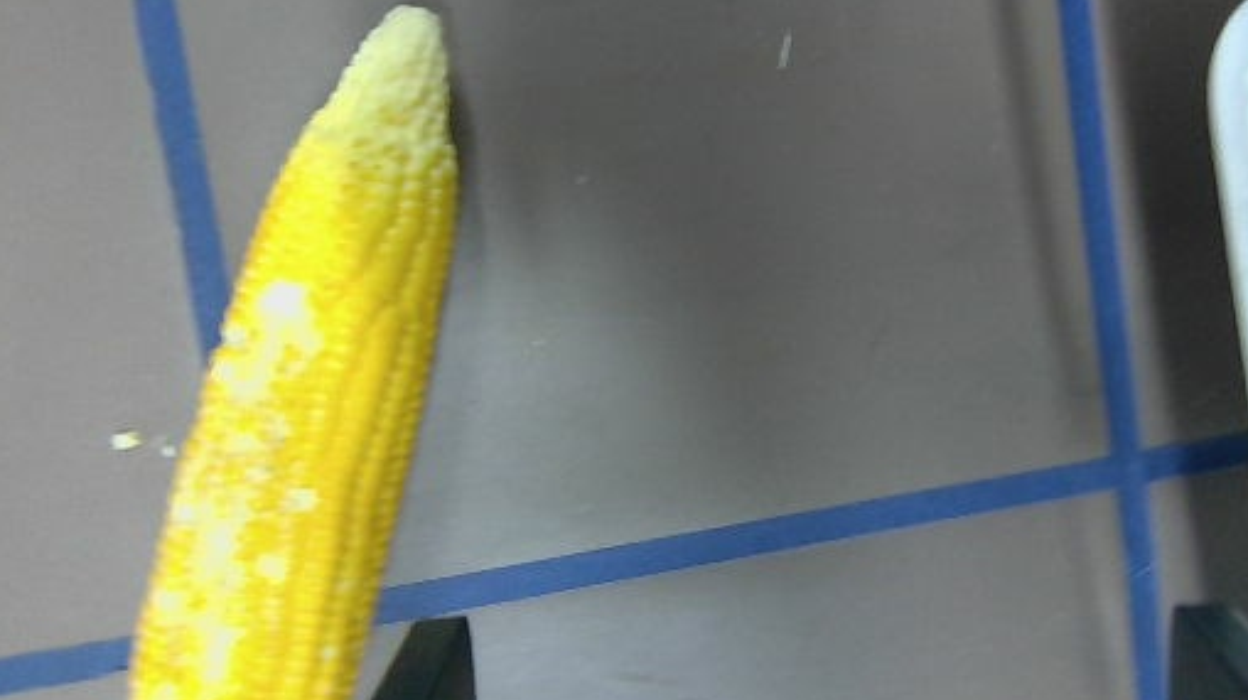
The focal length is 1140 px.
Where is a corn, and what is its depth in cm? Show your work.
Location: (313, 445)
Endpoints: (209, 367), (419, 418)
Apparent size = √((419 - 209)² + (418 - 367)²) = 216 px
True size ≈ 4.8 cm
Depth = focal length · true size / apparent size = 1140 · 4.8 / 216 = 25.3 cm
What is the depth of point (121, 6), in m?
0.28
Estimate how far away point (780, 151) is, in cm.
31.1
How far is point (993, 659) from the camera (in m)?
0.33
